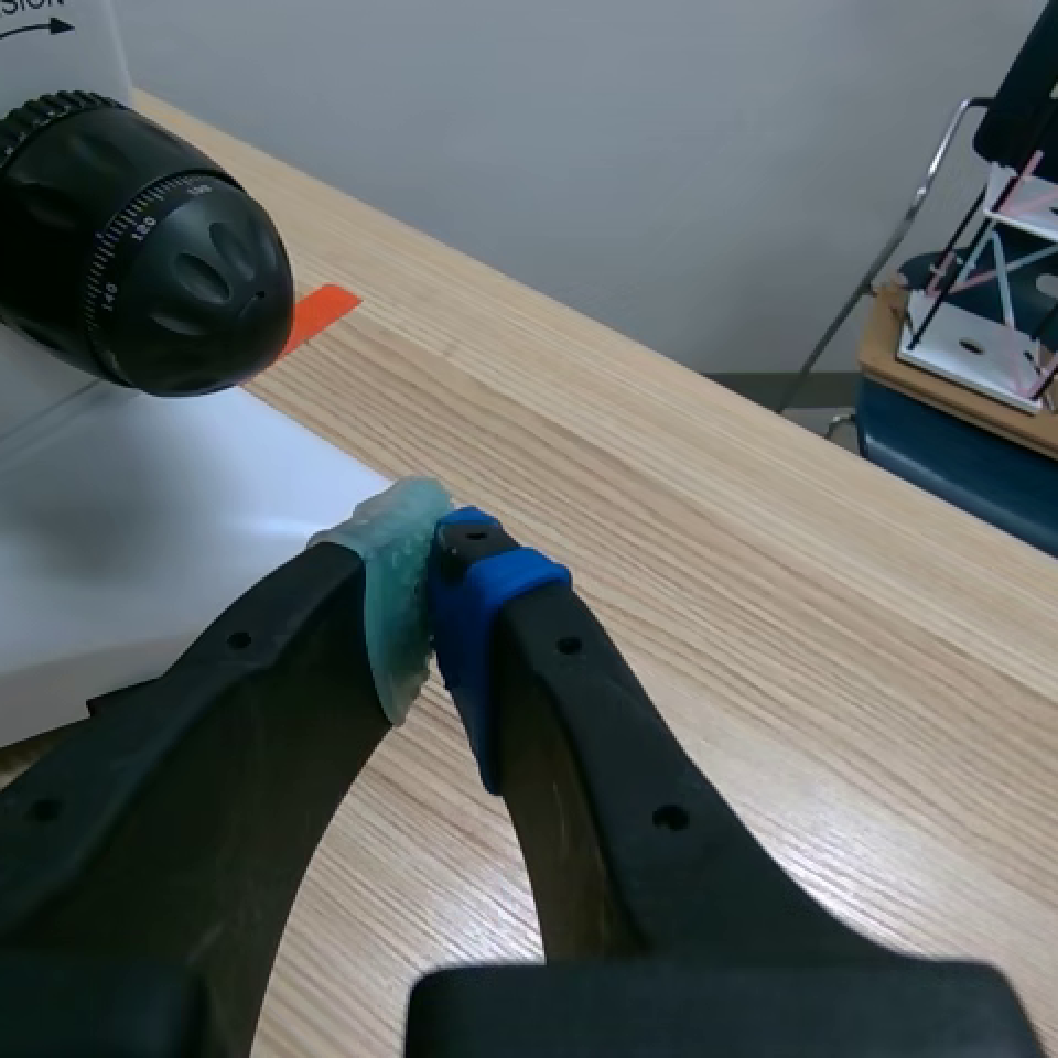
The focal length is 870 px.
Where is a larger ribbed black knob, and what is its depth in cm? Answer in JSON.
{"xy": [69, 186], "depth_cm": 16.6}
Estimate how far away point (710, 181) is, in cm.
115.1
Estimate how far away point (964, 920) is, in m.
0.25
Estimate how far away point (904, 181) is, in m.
1.10
